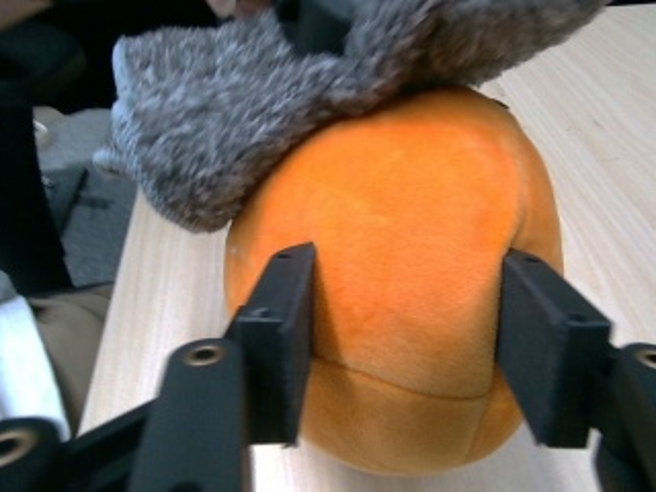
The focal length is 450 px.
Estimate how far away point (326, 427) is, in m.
0.098
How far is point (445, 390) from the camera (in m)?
0.088
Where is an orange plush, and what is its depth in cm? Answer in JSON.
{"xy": [415, 189], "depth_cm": 9.1}
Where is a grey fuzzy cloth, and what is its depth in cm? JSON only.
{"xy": [224, 99], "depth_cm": 12.9}
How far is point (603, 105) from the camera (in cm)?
36.8
